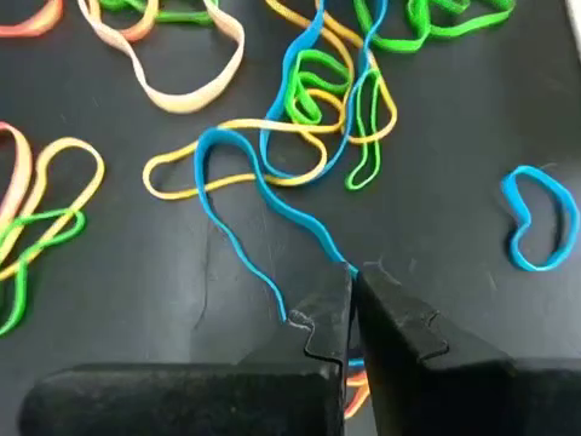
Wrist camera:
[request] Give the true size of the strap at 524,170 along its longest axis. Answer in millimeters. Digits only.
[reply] 63
